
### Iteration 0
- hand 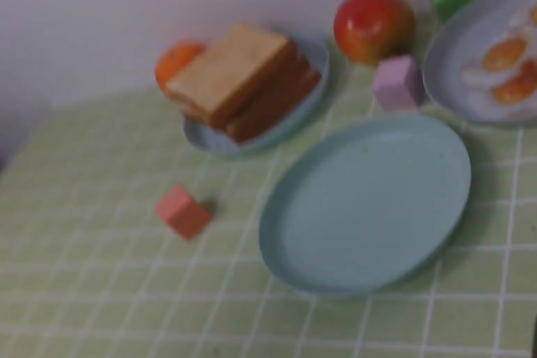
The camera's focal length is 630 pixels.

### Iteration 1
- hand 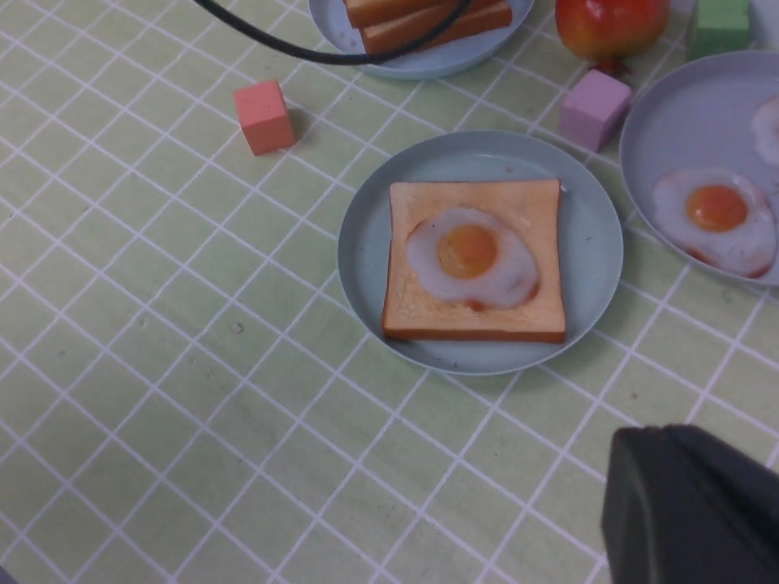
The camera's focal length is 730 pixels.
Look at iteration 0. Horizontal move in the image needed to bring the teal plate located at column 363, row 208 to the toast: left.
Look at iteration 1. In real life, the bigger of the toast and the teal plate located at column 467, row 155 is the teal plate.
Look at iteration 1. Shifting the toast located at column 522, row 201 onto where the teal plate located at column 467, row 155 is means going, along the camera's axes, 32 millimetres to the left, 40 millimetres up and 40 millimetres forward.
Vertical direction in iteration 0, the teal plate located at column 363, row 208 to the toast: up.
